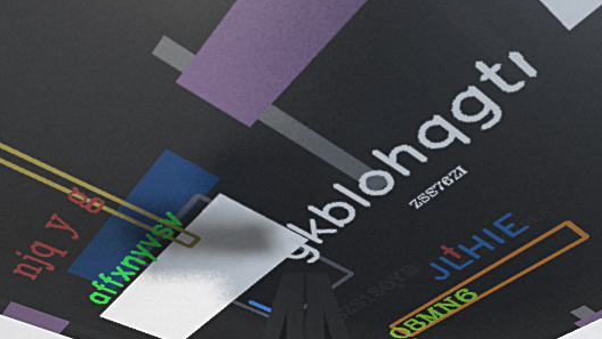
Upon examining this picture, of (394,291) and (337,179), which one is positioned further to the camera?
(394,291)

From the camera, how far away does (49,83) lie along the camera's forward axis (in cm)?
9.1

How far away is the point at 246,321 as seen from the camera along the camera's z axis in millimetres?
144

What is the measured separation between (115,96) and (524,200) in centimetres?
8.9

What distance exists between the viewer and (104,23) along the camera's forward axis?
0.272 feet

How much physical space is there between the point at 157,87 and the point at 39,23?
0.02 metres

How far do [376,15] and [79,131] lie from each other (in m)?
0.06

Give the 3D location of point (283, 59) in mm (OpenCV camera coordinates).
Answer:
(-3, -19, 88)

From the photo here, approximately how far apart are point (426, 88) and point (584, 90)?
1.16 inches

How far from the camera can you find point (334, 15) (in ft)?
0.27

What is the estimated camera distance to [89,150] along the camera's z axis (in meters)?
0.10

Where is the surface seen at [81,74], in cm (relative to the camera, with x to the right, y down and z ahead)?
(-3.9, -1.7, 8.9)

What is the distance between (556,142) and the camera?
0.332 feet

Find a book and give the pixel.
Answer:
(298, 148)

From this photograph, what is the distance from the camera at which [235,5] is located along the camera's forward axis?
0.266 ft

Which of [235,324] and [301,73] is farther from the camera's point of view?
[235,324]

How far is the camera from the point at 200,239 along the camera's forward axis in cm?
12.0
